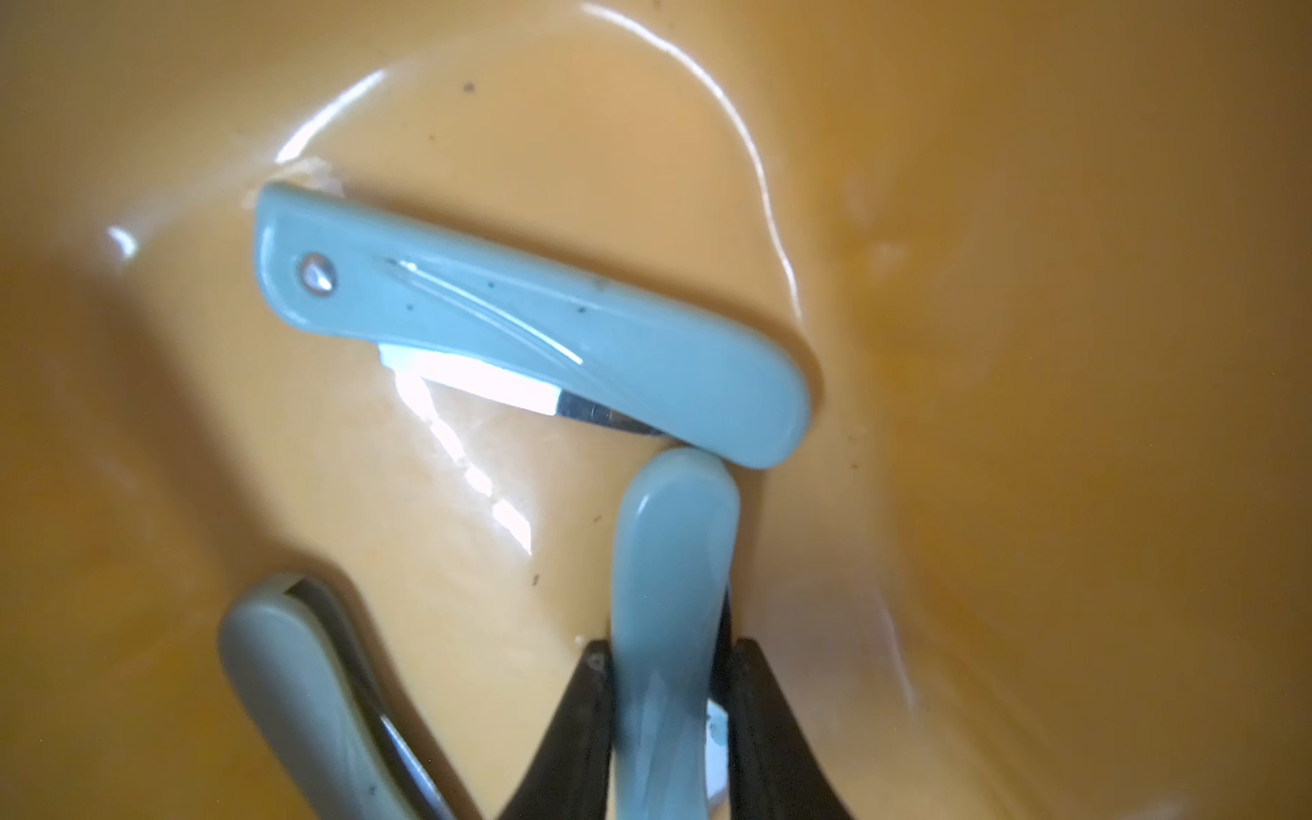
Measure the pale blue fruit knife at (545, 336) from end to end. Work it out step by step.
Actual size ≈ 9.1 cm
Endpoints: (254, 249), (809, 416)
Size in pixels = √((809 − 254)² + (416 − 249)²) = 580 px
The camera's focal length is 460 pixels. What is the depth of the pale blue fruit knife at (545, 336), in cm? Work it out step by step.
Depth = focal length × actual size ÷ size in pixels = 460 × 9.1 ÷ 580 = 7.2 cm
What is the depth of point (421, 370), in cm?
8.0
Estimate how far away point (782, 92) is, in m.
0.074
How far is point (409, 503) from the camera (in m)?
0.092
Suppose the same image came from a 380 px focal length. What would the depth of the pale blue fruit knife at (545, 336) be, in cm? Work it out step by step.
Depth = focal length × actual size ÷ size in pixels = 380 × 9.1 ÷ 580 = 6.0 cm
